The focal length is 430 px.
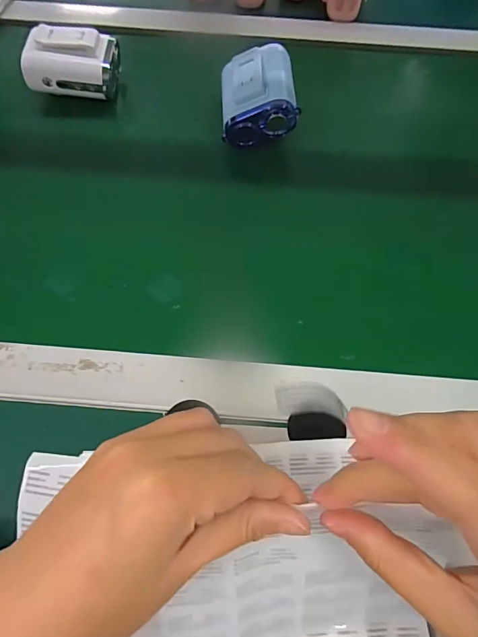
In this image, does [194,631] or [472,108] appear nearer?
[194,631]

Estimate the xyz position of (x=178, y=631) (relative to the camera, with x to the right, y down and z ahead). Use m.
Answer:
(-0.028, 0.147, 0.203)

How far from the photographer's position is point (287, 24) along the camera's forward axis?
1.785 feet

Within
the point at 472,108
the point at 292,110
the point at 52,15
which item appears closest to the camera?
the point at 292,110

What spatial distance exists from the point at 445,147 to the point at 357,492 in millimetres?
1075

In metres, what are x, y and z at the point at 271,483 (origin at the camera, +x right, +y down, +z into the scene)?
(0.012, 0.063, 0.165)

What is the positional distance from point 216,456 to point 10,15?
0.629 m

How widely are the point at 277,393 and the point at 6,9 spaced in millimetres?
577

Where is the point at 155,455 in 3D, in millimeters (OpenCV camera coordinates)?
(-28, 46, 145)

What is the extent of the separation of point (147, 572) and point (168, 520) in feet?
0.061

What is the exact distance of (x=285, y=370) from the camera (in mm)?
307

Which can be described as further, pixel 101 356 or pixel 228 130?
pixel 228 130

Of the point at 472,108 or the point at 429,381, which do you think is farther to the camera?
the point at 472,108

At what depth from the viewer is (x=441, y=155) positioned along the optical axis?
1.031 meters

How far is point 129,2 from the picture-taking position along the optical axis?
1.851ft

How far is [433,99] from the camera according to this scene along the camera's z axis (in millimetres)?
981

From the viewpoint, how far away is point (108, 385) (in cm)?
29.5

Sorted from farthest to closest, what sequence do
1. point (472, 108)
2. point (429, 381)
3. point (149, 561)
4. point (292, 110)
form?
point (472, 108) > point (292, 110) > point (429, 381) > point (149, 561)

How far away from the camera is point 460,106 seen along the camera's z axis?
95.3cm

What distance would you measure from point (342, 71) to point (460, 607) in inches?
46.70

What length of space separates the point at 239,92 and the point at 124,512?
1.209 feet

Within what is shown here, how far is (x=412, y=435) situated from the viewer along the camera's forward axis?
11.3cm

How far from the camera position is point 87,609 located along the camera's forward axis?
0.130 metres
